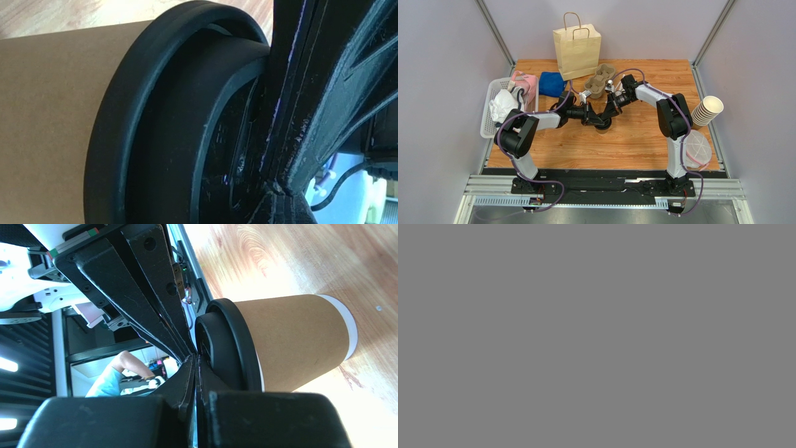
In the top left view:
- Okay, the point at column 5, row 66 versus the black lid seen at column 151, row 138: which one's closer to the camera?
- The black lid seen at column 151, row 138 is closest.
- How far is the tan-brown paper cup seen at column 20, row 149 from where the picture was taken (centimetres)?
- Close to 11.8 centimetres.
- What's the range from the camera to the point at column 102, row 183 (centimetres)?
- 9.7 centimetres or so.
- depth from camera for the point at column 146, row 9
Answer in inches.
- It's 9.9 inches away.
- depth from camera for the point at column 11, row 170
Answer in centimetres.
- Roughly 12.0 centimetres.
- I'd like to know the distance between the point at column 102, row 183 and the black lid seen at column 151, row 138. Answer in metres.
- Around 0.014 metres, point to point.
